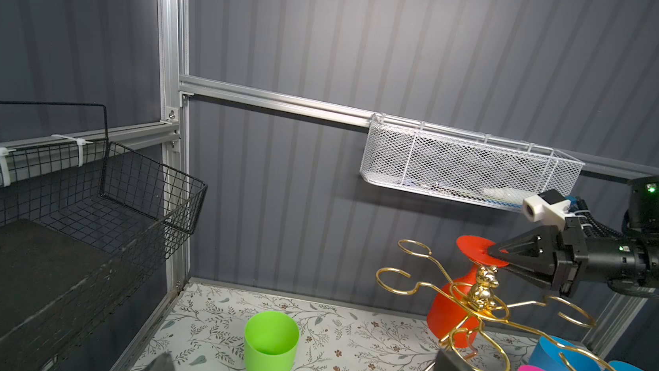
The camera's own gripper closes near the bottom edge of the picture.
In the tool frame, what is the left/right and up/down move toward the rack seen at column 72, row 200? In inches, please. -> left: 12.4 inches; down: 2.3 inches
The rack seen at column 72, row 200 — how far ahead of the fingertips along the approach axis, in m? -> approx. 0.276 metres
